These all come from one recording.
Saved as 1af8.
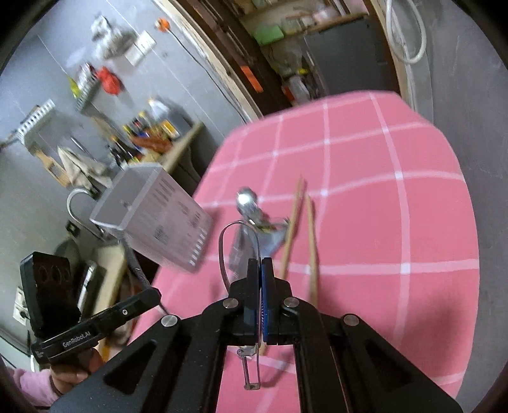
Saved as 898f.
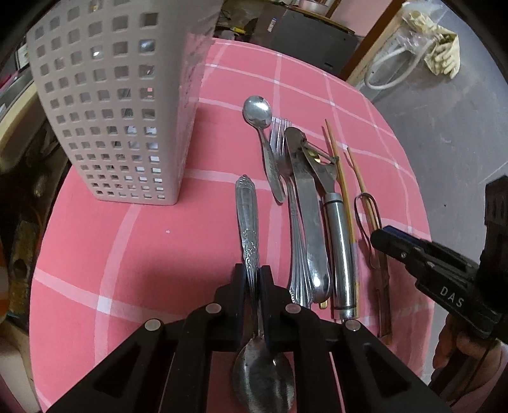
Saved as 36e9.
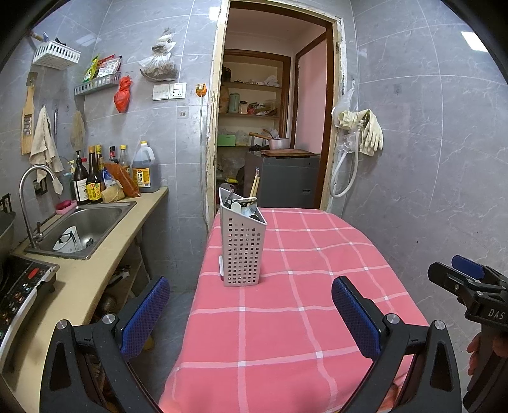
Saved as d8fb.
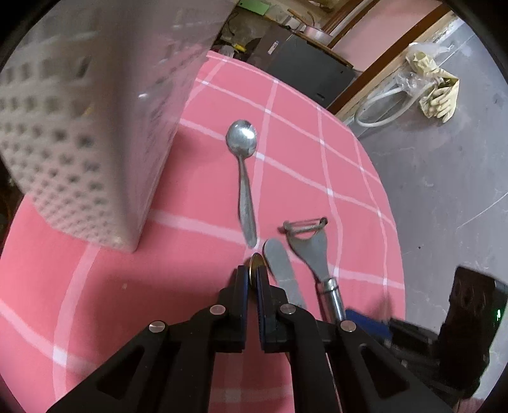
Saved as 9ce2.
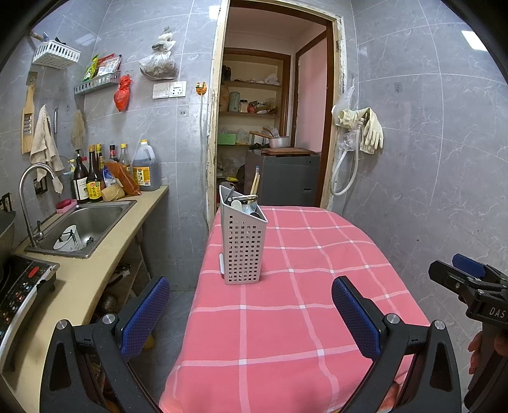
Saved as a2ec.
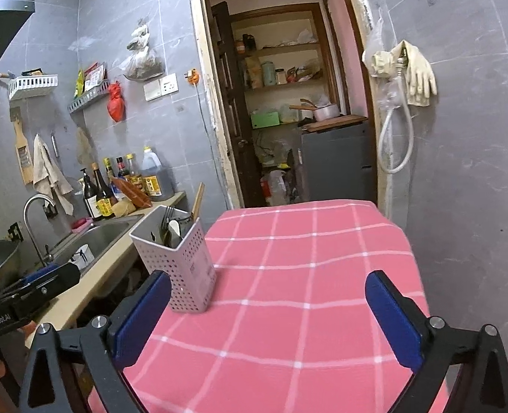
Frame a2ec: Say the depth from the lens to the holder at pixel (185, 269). Roughly 13.0 in from the viewpoint.
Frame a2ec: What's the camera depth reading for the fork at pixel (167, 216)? 16.1 in or so.
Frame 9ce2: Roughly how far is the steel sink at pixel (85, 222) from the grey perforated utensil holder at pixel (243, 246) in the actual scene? Approximately 30.8 in.
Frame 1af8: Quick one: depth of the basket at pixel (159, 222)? Depth: 9.3 in.
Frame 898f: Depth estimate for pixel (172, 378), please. Pixel (172, 378) sits about 1.5 in away.
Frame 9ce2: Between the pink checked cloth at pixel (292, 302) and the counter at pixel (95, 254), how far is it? About 18.7 in.
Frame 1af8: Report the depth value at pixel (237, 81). Its depth is about 26.7 in.
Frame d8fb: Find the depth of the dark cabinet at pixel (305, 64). Approximately 30.8 in.
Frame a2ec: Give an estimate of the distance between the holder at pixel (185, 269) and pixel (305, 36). 89.1 in
